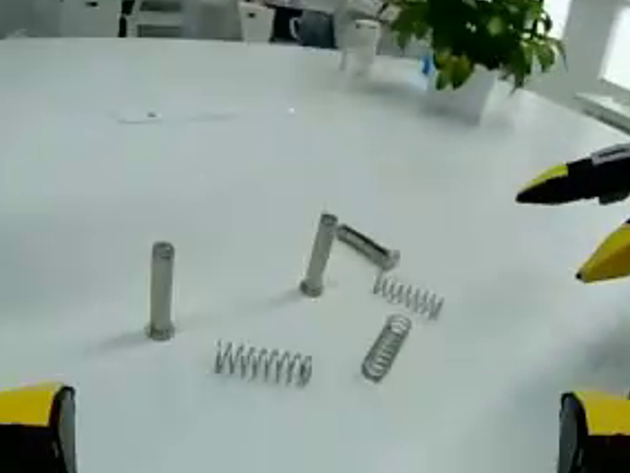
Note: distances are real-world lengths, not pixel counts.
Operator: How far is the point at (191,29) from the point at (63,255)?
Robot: Just about 2.750 m.
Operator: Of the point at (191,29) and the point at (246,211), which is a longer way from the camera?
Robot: The farther one is the point at (191,29).
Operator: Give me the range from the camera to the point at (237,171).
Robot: 0.477 m.
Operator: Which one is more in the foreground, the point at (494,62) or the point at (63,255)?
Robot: The point at (63,255).
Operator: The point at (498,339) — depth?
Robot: Looks like 0.315 m.
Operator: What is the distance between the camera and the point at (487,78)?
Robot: It's 0.923 m away.
